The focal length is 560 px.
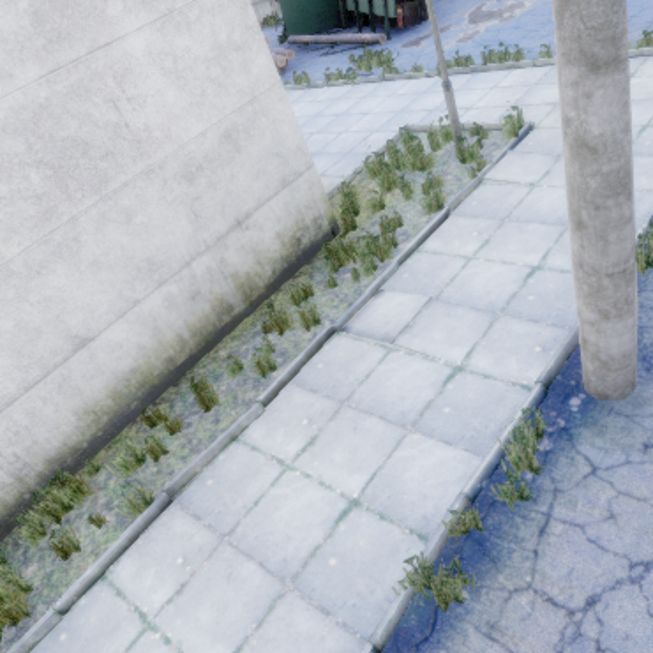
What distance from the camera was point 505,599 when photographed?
429 cm

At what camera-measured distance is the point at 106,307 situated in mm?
7446

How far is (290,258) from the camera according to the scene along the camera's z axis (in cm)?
940

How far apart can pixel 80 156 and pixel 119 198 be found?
2.05 ft

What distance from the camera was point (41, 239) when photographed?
6.78m

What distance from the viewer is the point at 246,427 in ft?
23.0

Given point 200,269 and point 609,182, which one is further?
point 200,269

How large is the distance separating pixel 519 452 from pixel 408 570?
4.77 ft

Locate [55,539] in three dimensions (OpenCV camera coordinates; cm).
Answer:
(-298, 238, 641)

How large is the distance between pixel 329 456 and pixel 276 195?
4511 mm

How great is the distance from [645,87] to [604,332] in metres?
7.76

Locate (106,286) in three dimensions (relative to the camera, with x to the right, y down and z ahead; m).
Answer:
(-2.73, -0.47, 7.40)

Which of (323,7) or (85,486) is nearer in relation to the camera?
(85,486)

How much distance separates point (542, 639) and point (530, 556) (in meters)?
0.66

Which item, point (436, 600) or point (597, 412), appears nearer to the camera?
point (436, 600)

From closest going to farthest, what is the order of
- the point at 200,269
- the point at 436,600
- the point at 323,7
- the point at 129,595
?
the point at 436,600 → the point at 129,595 → the point at 200,269 → the point at 323,7

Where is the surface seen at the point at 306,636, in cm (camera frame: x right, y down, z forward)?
(-16, 265, 469)

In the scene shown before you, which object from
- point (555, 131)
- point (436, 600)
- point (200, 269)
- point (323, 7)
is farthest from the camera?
point (323, 7)

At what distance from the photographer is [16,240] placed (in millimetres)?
6614

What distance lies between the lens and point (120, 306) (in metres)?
7.57

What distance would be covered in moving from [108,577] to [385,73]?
569 inches

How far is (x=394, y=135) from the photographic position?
12336mm

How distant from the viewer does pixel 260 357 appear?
25.0 ft
